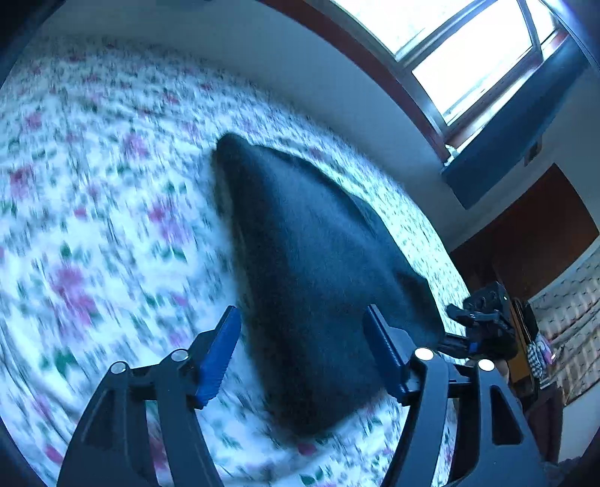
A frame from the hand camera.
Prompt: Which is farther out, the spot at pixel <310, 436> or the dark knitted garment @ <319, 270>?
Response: dark knitted garment @ <319, 270>

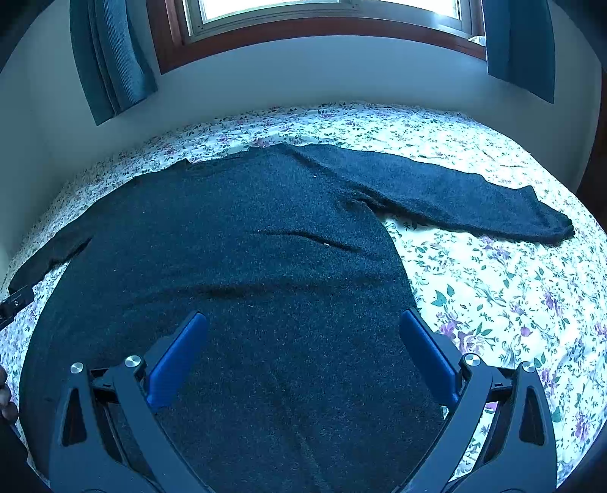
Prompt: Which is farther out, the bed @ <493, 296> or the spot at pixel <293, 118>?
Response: spot at pixel <293, 118>

